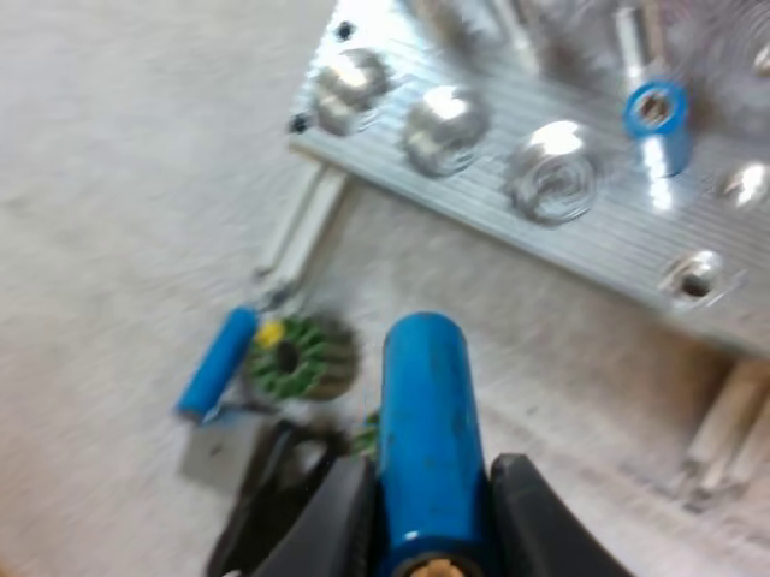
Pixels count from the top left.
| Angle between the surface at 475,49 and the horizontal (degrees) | 1 |
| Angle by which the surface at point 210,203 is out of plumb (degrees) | 90 |
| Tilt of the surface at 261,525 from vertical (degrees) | 45 |
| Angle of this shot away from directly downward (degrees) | 25 |
